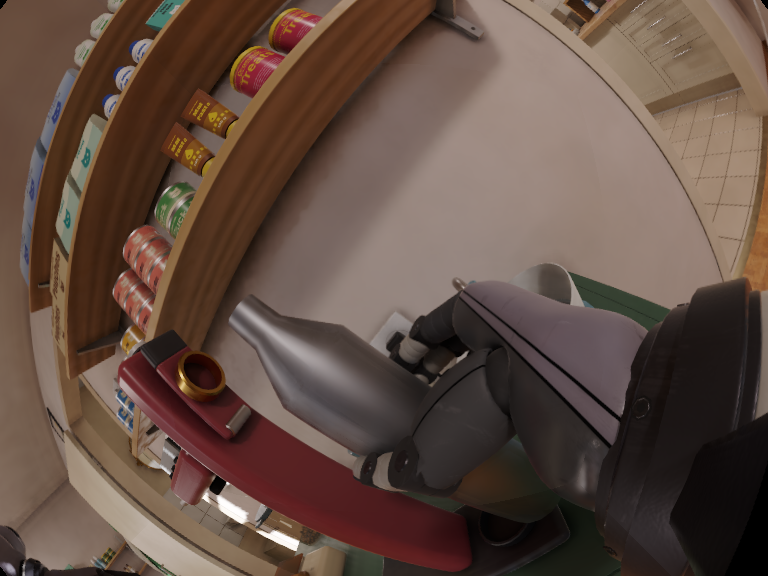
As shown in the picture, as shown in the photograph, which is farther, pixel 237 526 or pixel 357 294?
pixel 237 526

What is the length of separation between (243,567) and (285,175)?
1.920m

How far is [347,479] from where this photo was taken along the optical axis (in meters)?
0.206

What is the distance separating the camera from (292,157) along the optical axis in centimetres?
39.7

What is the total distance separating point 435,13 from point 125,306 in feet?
2.455

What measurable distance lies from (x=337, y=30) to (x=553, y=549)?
571mm

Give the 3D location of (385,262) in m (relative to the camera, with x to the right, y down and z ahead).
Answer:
(0.003, -0.043, 0.480)

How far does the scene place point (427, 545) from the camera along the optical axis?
17.6 centimetres

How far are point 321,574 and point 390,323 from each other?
47.0 centimetres

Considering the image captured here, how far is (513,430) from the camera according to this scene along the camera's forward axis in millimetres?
67

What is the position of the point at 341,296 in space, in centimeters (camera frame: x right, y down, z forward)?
(-7.5, 1.5, 49.8)

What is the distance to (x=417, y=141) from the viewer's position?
43.1cm

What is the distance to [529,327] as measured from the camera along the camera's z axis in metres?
0.066

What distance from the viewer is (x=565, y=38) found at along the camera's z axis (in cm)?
34.4

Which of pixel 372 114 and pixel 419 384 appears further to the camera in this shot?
pixel 372 114

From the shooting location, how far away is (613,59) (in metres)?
1.140

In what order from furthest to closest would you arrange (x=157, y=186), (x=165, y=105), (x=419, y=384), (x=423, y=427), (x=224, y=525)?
(x=224, y=525) → (x=157, y=186) → (x=165, y=105) → (x=419, y=384) → (x=423, y=427)

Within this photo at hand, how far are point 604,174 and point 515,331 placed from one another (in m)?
0.576

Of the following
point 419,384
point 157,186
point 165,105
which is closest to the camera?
point 419,384

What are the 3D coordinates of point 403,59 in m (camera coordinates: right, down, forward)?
(0.035, -0.408, 0.396)

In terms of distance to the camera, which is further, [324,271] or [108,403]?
[108,403]

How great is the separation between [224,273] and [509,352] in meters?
0.487

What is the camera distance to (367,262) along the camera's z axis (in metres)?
0.482
